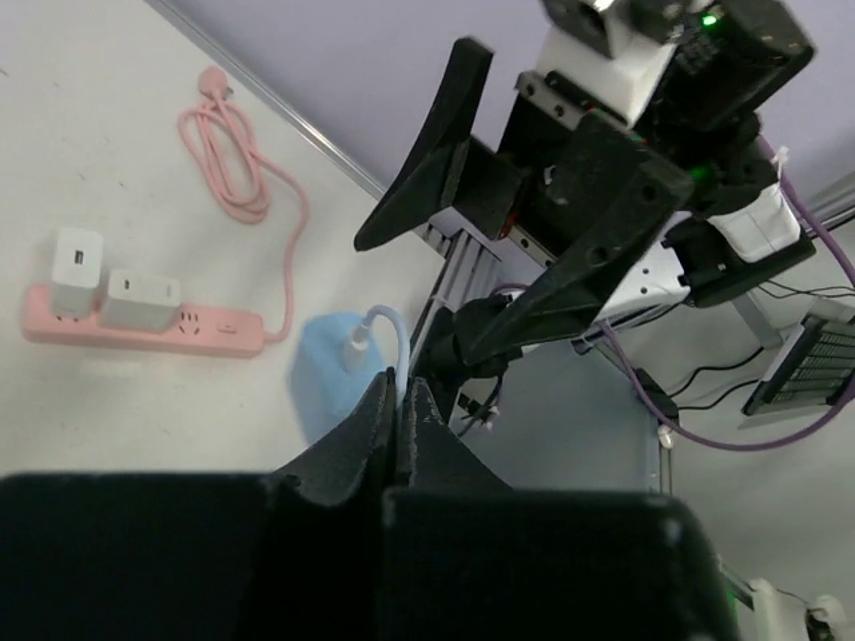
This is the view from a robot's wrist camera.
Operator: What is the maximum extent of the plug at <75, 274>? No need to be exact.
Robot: It comes to about 72 millimeters.
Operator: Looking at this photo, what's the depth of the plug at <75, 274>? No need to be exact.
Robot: The plug at <75, 274> sits about 404 millimeters away.
